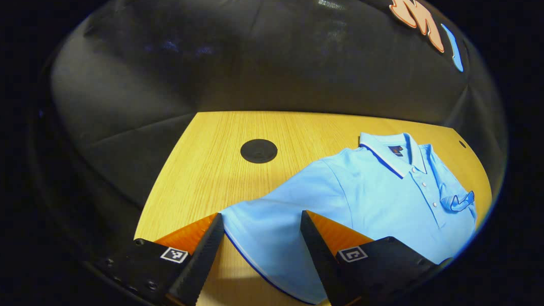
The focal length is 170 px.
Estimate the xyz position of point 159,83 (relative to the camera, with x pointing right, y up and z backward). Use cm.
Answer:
(-20.1, 14.1, -21.3)

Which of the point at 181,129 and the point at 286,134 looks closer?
the point at 286,134

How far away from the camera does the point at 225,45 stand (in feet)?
0.67

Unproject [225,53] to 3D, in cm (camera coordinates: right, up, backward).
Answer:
(-7.5, 18.7, -21.4)

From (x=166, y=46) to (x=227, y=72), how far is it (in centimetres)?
13.2

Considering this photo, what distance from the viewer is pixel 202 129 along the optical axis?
0.785ft

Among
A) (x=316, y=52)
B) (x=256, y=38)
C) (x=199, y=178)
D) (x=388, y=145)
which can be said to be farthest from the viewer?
(x=388, y=145)

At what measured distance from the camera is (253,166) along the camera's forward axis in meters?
0.19

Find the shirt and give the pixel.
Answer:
[371, 188]

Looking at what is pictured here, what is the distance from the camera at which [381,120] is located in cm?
32.0

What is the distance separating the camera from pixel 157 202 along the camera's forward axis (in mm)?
133

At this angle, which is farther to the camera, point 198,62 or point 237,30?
point 198,62

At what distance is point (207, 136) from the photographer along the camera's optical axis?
22.5cm

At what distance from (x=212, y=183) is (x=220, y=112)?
18.3 cm

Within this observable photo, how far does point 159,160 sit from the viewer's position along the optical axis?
0.30 metres

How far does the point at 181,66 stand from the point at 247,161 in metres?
0.22

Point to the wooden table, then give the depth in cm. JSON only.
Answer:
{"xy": [204, 164], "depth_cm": 18.4}

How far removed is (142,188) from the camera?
0.33 m

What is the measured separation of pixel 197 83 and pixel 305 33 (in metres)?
0.22
